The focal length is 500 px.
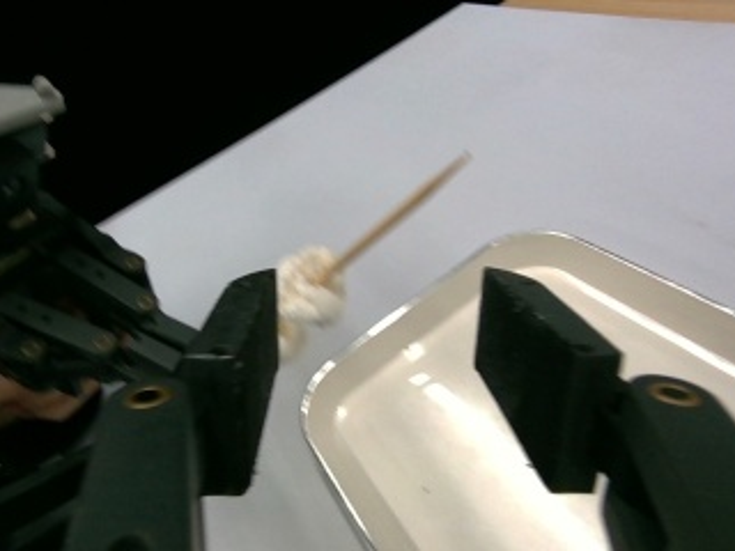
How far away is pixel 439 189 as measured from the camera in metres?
0.330

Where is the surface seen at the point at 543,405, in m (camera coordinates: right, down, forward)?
(0.027, 0.020, 0.079)

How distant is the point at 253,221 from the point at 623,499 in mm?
346

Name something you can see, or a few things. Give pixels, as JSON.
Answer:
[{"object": "threaded ball", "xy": [311, 285]}]

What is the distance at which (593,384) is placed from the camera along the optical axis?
7.1 cm

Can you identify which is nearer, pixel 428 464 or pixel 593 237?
pixel 428 464

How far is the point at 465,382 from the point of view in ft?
0.719

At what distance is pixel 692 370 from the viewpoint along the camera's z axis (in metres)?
0.191

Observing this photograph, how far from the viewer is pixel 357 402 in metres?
0.230

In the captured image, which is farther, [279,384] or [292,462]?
[279,384]

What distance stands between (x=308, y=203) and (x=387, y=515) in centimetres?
24.0

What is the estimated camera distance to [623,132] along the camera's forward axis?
12.18 inches

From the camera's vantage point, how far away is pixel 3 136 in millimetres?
160

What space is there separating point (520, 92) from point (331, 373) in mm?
274

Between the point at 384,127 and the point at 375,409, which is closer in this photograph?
the point at 375,409

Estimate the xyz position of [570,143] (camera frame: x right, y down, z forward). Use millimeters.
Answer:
(126, -83, 319)

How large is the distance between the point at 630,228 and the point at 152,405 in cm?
24.9

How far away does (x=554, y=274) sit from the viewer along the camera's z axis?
246mm
